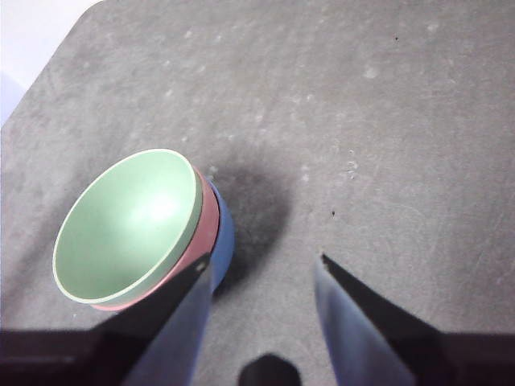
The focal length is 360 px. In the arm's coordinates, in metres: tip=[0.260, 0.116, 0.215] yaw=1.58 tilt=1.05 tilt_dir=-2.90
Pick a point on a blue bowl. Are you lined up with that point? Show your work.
Blue bowl: pixel (222, 251)
Going straight down, the gripper lands at: (357, 368)
Error right in the picture ≈ -0.094 m
Error up in the picture ≈ 0.089 m
Picture right, in the arm's axes = (cos(yaw), sin(yaw)) = (cos(1.58), sin(1.58)) = (-0.009, 1.000)
Picture up, in the arm's axes = (-sin(yaw), cos(yaw)) = (-1.000, -0.009)
Move = error right · picture right + error up · picture up = -0.094 · (-0.009, 1.000) + 0.089 · (-1.000, -0.009) = (-0.088, -0.095) m
New position = tip + move = (0.260, 0.116) + (-0.088, -0.095) = (0.172, 0.021) m
Distance to move = √((-0.088)² + (-0.095)²) = 0.129 m
Lined up (within 0.02 m)? 0.129 ≥ 0.02, so no
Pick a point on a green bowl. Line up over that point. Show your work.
Green bowl: pixel (129, 227)
Going straight down, the gripper lands at: (357, 368)
Error right in the picture ≈ -0.212 m
Error up in the picture ≈ 0.142 m
Picture right, in the arm's axes = (cos(yaw), sin(yaw)) = (cos(1.58), sin(1.58)) = (-0.009, 1.000)
Picture up, in the arm's axes = (-sin(yaw), cos(yaw)) = (-1.000, -0.009)
Move = error right · picture right + error up · picture up = -0.212 · (-0.009, 1.000) + 0.142 · (-1.000, -0.009) = (-0.140, -0.213) m
New position = tip + move = (0.260, 0.116) + (-0.140, -0.213) = (0.120, -0.097) m
Distance to move = √((-0.140)² + (-0.213)²) = 0.255 m
Lined up to begin with (within 0.02 m)? 0.255 ≥ 0.02, so no
